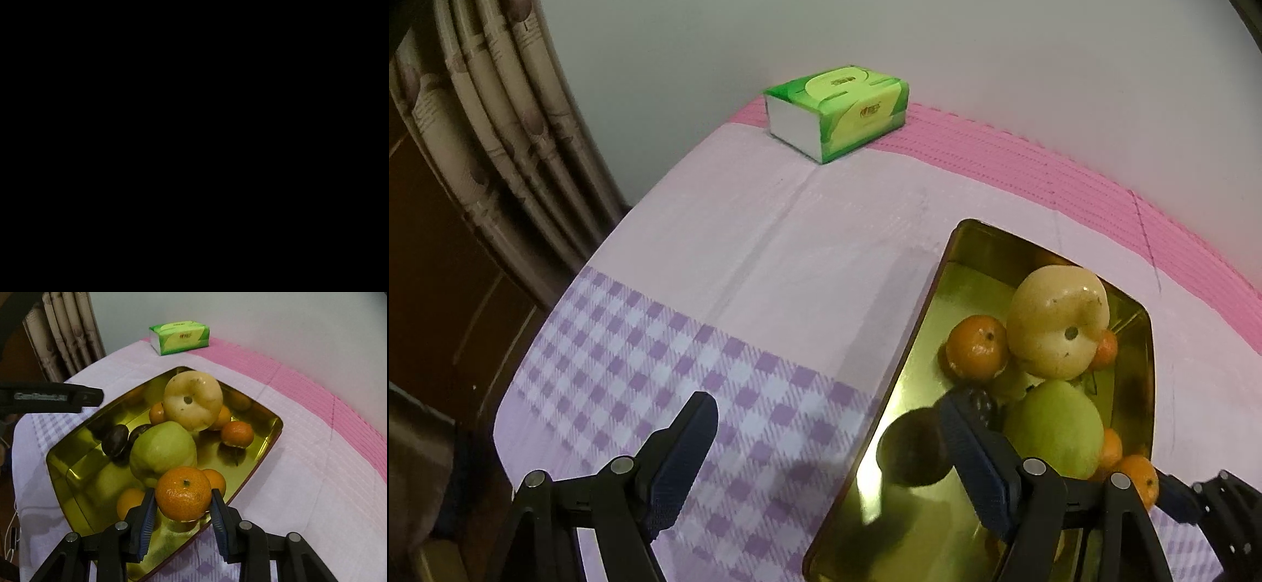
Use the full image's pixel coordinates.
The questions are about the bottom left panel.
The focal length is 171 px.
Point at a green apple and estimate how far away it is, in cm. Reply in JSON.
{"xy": [163, 450], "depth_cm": 15.1}
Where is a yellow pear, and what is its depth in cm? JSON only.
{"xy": [192, 400], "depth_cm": 18.4}
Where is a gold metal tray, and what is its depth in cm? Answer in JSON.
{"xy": [87, 456], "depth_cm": 22.0}
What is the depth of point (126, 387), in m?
0.305
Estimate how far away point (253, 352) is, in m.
0.383
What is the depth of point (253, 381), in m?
0.306
